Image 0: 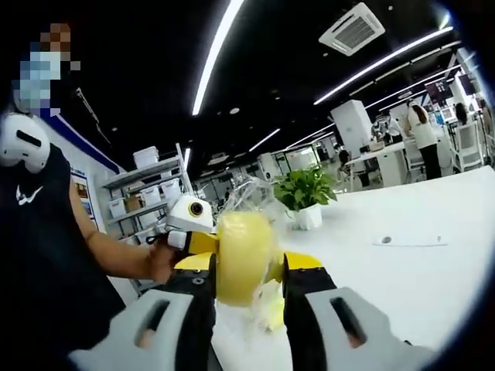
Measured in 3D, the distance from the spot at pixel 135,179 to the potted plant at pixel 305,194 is 9 ft.
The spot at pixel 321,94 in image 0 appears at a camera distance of 11 ft.
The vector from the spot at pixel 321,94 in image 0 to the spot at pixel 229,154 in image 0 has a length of 11 ft.
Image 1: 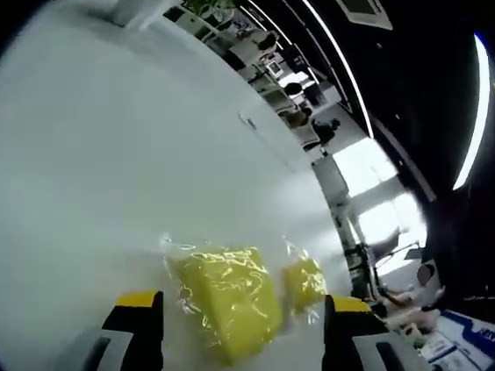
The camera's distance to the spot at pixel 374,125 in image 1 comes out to 13 ft.
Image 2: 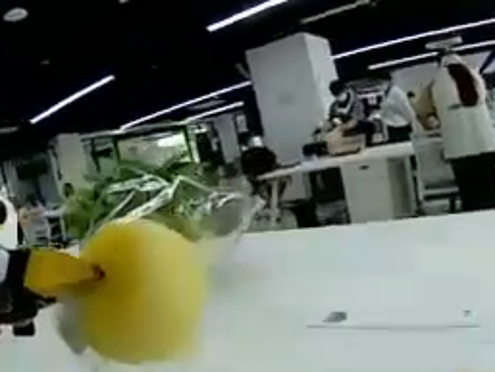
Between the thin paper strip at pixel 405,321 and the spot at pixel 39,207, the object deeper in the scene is the spot at pixel 39,207.
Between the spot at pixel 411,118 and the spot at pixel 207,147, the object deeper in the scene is the spot at pixel 207,147.
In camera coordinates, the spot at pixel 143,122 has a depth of 18 ft.
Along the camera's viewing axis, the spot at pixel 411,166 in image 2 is 11 ft out.
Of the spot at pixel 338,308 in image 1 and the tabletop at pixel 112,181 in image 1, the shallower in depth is the spot at pixel 338,308 in image 1.
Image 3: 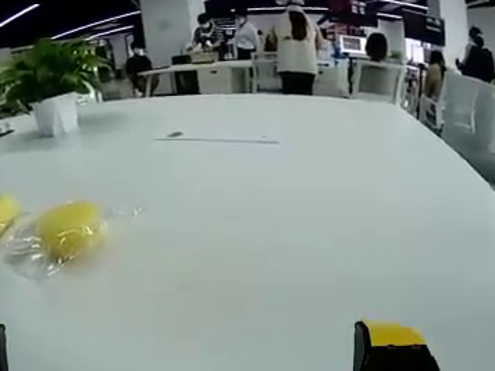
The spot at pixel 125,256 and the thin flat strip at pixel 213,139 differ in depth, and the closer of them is the spot at pixel 125,256.
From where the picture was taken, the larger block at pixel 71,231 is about 1 ft away.
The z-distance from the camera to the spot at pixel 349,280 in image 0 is 1 ft.
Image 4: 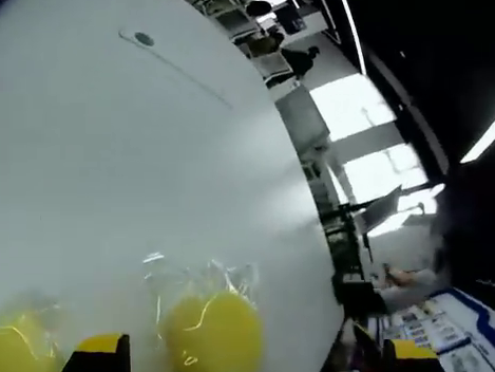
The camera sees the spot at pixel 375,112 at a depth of 13 ft.
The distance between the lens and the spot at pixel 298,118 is 4 ft.
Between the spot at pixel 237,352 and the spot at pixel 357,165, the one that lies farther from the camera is the spot at pixel 357,165.
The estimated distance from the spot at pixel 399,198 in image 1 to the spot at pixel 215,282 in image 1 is 16 ft.
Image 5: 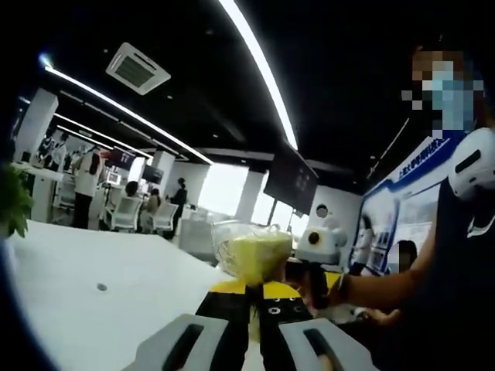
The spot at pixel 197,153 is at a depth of 16 ft.
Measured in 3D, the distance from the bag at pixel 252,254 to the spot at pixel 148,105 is 13 ft.
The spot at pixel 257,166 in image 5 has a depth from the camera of 16 ft.
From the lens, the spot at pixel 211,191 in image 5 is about 17 ft away.
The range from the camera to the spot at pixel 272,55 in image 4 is 8 ft.
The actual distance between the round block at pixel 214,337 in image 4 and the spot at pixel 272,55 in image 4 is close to 9 ft.
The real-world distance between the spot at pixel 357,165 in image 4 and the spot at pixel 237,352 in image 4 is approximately 15 ft.
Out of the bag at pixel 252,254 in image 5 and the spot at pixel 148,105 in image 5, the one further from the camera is the spot at pixel 148,105 in image 5.
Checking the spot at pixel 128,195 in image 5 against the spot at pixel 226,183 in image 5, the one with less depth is the spot at pixel 128,195 in image 5.
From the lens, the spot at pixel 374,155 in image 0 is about 7 ft away.
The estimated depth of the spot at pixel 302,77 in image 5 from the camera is 5 ft.
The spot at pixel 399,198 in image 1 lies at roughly 11 ft from the camera.
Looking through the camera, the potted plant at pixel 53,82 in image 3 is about 2 ft away.
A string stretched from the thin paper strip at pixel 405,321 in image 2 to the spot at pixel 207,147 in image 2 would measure 17 ft.
